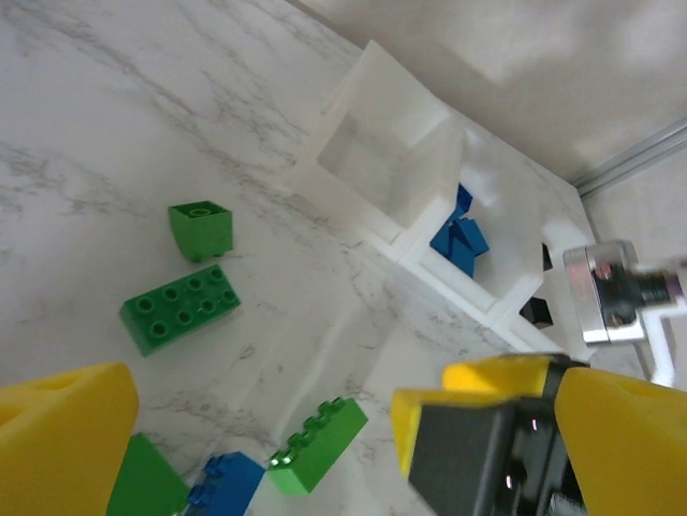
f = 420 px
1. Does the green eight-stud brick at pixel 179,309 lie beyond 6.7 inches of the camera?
yes
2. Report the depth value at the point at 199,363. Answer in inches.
~10.3 inches
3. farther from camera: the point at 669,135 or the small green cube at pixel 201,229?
the point at 669,135
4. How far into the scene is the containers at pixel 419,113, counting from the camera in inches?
~17.5 inches
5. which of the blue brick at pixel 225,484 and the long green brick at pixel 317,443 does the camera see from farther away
the long green brick
